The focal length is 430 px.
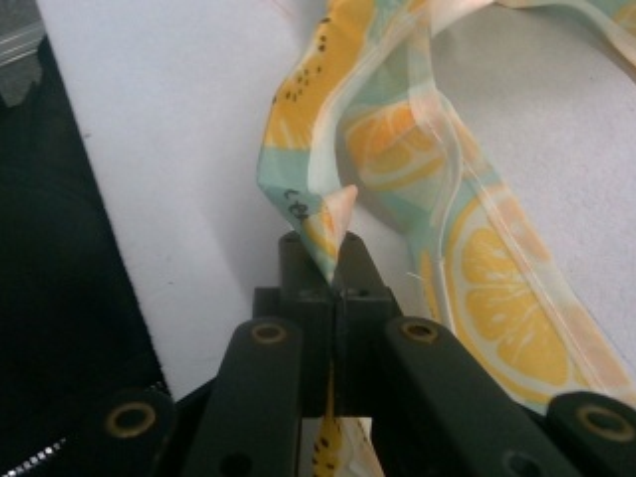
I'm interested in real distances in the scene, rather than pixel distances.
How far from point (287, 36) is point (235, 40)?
0.020 metres

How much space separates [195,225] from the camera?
133mm

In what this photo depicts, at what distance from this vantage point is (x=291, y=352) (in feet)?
0.219

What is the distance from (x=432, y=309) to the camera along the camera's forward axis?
0.117 meters

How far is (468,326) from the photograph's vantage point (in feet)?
0.376

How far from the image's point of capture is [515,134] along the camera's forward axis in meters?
0.144

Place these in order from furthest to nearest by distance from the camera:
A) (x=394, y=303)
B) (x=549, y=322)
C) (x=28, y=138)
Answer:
(x=28, y=138)
(x=549, y=322)
(x=394, y=303)

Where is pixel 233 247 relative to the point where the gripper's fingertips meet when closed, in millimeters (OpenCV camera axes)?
(-24, -4, 17)

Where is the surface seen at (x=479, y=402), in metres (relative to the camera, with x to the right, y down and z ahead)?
(0.021, 0.021, 0.058)

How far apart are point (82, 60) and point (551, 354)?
18.3 centimetres

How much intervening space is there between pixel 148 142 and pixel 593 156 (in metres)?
0.143

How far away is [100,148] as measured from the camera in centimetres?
14.3

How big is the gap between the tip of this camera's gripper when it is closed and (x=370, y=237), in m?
0.019

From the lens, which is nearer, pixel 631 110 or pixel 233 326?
pixel 233 326

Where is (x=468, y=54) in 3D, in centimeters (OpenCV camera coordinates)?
(5.2, -6.4, 15.6)

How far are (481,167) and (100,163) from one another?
11.9 cm

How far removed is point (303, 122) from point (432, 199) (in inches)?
1.60

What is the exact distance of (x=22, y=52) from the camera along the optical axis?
97.7 centimetres

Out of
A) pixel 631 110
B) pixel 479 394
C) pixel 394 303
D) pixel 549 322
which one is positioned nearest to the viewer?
pixel 479 394

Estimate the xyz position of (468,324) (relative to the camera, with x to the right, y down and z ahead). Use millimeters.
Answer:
(38, 22, 115)

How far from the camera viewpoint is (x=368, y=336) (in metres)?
0.079

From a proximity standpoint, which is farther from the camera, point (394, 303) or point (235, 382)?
point (394, 303)

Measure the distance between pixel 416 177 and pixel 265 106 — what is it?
0.221 ft

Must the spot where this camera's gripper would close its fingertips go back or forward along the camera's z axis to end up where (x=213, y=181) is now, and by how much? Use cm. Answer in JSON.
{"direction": "forward", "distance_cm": 2.5}

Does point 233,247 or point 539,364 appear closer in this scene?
point 539,364

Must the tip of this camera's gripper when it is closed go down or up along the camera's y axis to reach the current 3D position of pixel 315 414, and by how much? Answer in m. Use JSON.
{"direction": "down", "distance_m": 0.026}

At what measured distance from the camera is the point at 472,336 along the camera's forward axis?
0.111 meters
